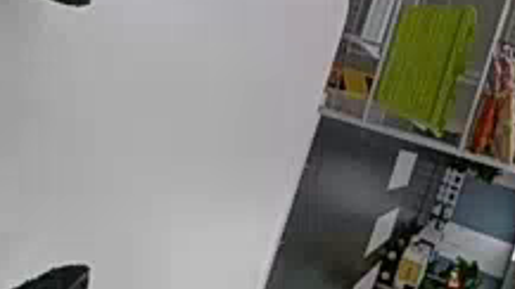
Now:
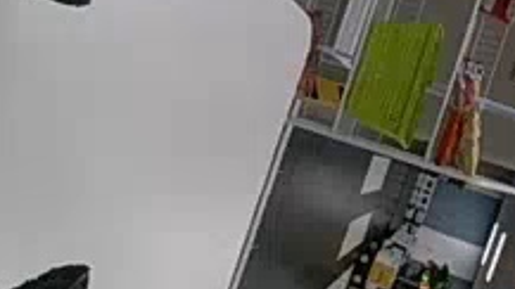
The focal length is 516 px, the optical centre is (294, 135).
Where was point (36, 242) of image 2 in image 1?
[58, 210]
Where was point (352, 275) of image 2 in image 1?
[380, 272]
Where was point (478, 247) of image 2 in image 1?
[507, 243]
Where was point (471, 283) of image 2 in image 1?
[501, 280]
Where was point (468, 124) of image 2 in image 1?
[504, 110]
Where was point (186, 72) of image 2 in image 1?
[219, 29]
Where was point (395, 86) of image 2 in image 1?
[426, 72]
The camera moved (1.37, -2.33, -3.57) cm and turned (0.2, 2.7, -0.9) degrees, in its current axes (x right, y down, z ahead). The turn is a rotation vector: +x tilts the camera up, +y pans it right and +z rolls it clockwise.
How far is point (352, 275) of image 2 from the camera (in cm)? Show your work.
Same point in image 1: (380, 272)
Lens distortion: small
Without the rotation = (380, 272) rotated by (-0.2, -2.7, 0.9) degrees = (353, 274)
Disparity in x = 353 - 352 = 1 px, too small to triangulate
Depth ≈ 834.6 cm
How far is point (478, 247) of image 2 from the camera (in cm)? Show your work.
Same point in image 1: (507, 243)
Lens distortion: small
Without the rotation = (507, 243) rotated by (-0.2, -2.7, 0.9) degrees = (478, 246)
Disparity in y = 246 - 247 = -1 px, too small to triangulate
Depth ≈ 1001.0 cm
